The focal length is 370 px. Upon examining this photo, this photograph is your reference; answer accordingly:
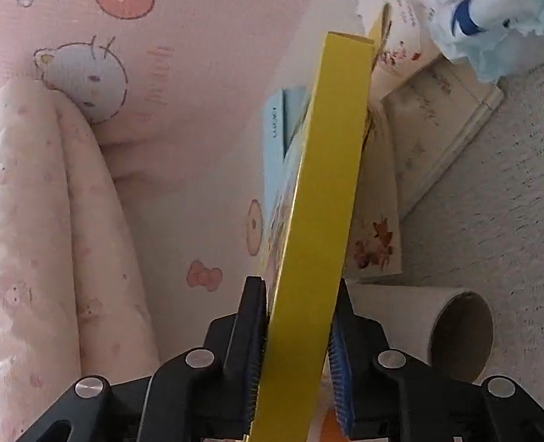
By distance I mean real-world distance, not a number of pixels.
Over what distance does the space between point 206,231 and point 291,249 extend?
44.6cm

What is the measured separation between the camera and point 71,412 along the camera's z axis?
0.059 meters

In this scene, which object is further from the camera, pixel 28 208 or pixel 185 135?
pixel 185 135

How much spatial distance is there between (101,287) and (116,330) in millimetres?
53

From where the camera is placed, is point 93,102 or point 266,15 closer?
point 266,15

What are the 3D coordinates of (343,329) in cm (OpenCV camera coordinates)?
(1.9, 2.9, 9.3)

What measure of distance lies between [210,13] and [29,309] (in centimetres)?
35.8

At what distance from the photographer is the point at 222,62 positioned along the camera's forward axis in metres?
0.397

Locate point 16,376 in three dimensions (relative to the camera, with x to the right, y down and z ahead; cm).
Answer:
(-25.2, 15.7, 27.4)

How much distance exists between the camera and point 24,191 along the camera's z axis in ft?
1.146

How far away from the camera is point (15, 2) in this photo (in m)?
0.300

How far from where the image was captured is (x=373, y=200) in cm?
18.7

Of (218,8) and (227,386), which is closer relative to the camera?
(227,386)

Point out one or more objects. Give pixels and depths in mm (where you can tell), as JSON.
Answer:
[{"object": "yellow puzzle box", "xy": [320, 219], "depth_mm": 105}, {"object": "cardboard tube", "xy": [444, 326]}]

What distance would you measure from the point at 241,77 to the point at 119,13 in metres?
0.166

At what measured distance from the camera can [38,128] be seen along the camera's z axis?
0.386 meters

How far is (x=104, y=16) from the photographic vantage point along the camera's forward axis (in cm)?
34.0

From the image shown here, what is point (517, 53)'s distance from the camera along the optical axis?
0.323ft
